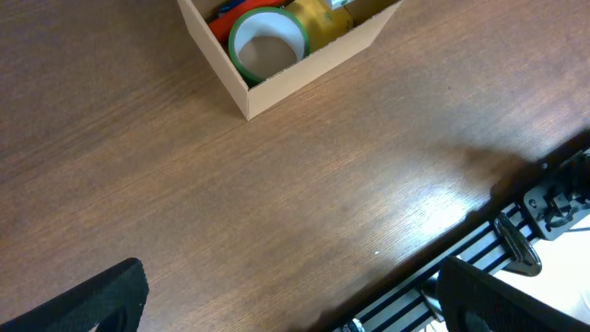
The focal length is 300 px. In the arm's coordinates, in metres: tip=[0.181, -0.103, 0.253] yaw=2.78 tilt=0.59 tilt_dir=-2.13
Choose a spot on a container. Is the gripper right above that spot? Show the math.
Container: at (304, 64)
Going straight down, the gripper lands at: (266, 221)
Error right in the picture ≈ 0.031 m
Error up in the picture ≈ 0.157 m
Picture right, in the arm's axes = (cos(yaw), sin(yaw)) = (cos(2.78), sin(2.78)) = (-0.935, 0.354)
Picture up, in the arm's axes = (-sin(yaw), cos(yaw)) = (-0.354, -0.935)
Move = error right × picture right + error up × picture up = 0.031 × (-0.935, 0.354) + 0.157 × (-0.354, -0.935) = (-0.085, -0.136) m
Target = tip + move = (0.181, -0.103) + (-0.085, -0.136) = (0.096, -0.239) m
Distance to move = √((-0.085)² + (-0.136)²) = 0.160 m
Lined up (within 0.02 m)? 0.160 ≥ 0.02, so no
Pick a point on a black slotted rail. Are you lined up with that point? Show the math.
Black slotted rail: at (499, 244)
Going straight down, the gripper lands at: (266, 221)
Error right in the picture ≈ 0.298 m
Error up in the picture ≈ -0.030 m
Picture right, in the arm's axes = (cos(yaw), sin(yaw)) = (cos(2.78), sin(2.78)) = (-0.935, 0.354)
Picture up, in the arm's axes = (-sin(yaw), cos(yaw)) = (-0.354, -0.935)
Move = error right × picture right + error up × picture up = 0.298 × (-0.935, 0.354) + (-0.030) × (-0.354, -0.935) = (-0.268, 0.134) m
Target = tip + move = (0.181, -0.103) + (-0.268, 0.134) = (-0.087, 0.031) m
Distance to move = √((-0.268)² + 0.134²) = 0.300 m
Lined up (within 0.02 m)? 0.300 ≥ 0.02, so no
